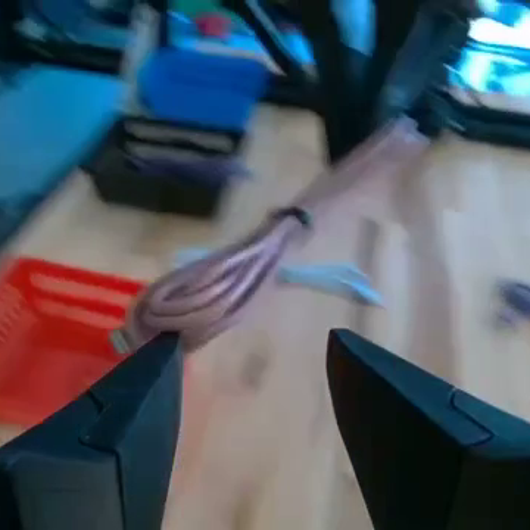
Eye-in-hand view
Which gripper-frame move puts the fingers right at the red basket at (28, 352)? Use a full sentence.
Measured from the fingertips in the gripper frame, the red basket at (28, 352) lies 153 mm to the left, 132 mm down and 221 mm forward.
